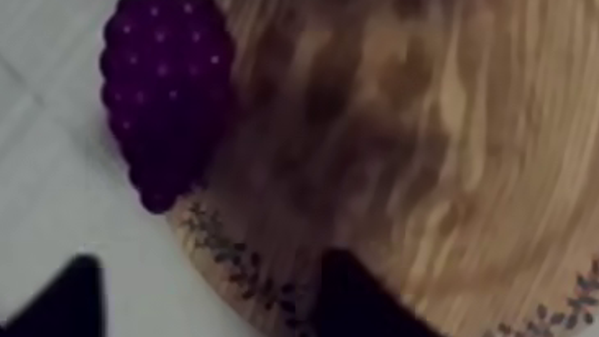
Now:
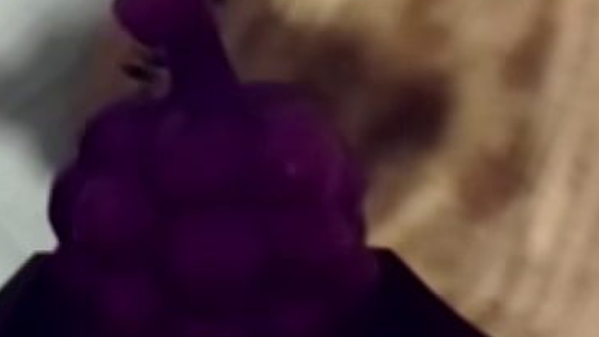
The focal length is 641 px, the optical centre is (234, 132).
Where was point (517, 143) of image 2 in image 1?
[413, 52]
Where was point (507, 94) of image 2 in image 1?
[399, 21]
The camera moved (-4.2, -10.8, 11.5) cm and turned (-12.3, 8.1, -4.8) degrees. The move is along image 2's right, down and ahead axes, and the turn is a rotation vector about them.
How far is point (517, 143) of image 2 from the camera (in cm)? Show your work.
Same point in image 1: (413, 52)
Lens distortion: too large to triangulate
Depth by eye ≈ 20.1 cm
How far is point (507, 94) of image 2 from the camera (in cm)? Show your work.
Same point in image 1: (399, 21)
Lens distortion: too large to triangulate
Depth by eye ≈ 19.8 cm
